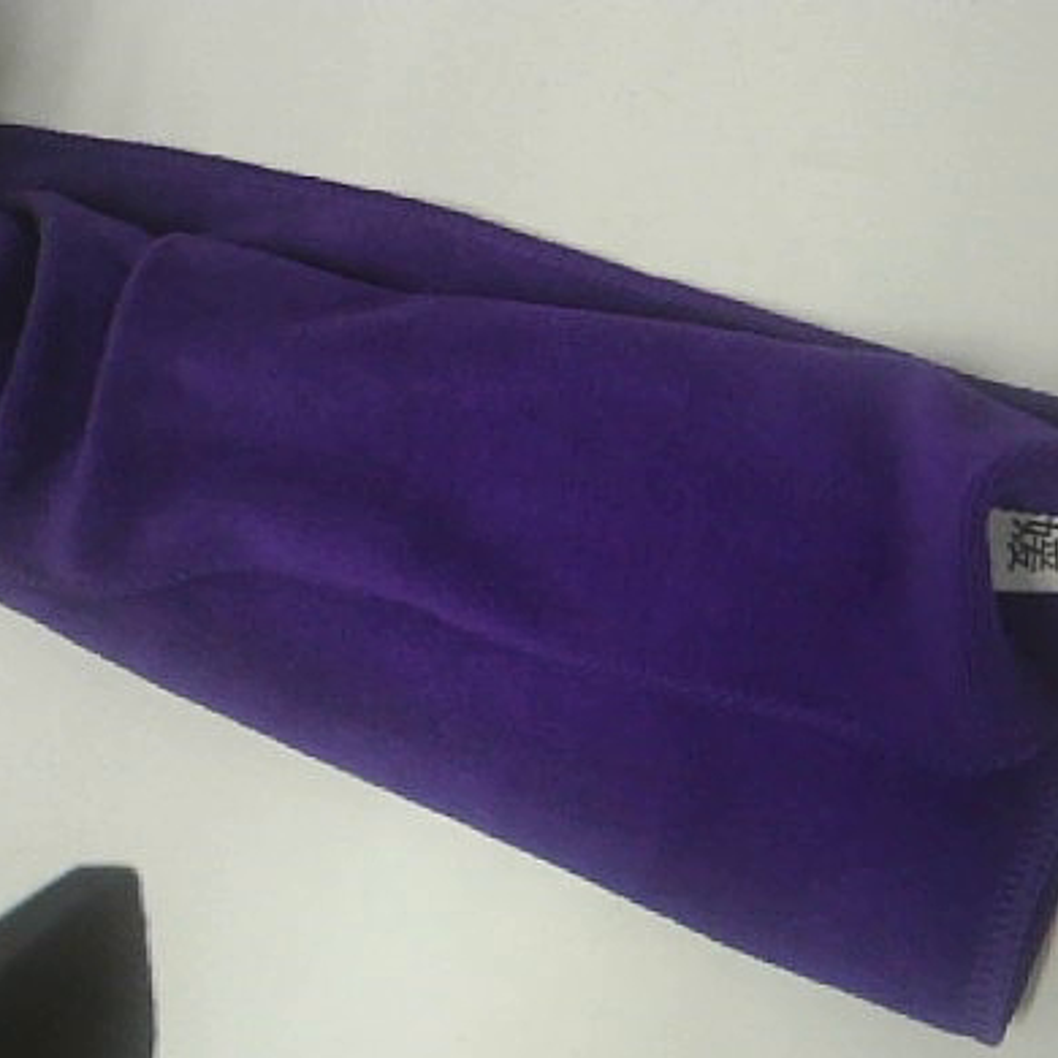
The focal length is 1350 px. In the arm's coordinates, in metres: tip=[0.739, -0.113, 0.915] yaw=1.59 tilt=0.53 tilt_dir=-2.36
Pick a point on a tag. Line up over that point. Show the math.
Tag: at (1043, 554)
Going straight down, the gripper lands at: (896, 777)
Error right in the image ≈ 0.027 m
Error up in the image ≈ 0.042 m
Image right, in the arm's axes = (cos(yaw), sin(yaw)) = (cos(1.59), sin(1.59)) = (-0.019, 1.000)
Image up, in the arm's axes = (-sin(yaw), cos(yaw)) = (-1.000, -0.019)
Move = error right × image right + error up × image up = 0.027 × (-0.019, 1.000) + 0.042 × (-1.000, -0.019) = (-0.043, 0.026) m
Target = tip + move = (0.739, -0.113) + (-0.043, 0.026) = (0.696, -0.087) m
Length of the move = √((-0.043)² + 0.026²) = 0.050 m
Lined up already (within 0.02 m)? 0.050 ≥ 0.02, so no
